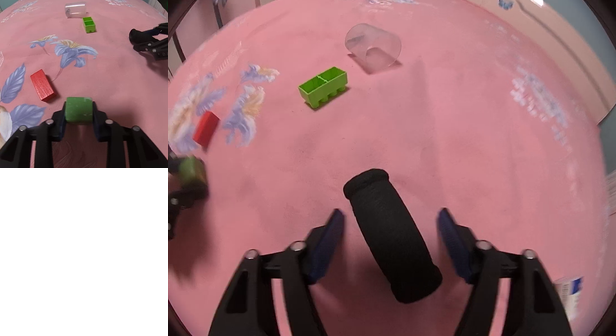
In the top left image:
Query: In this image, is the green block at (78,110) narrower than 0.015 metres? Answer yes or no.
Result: no
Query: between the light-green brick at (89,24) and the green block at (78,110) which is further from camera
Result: light-green brick
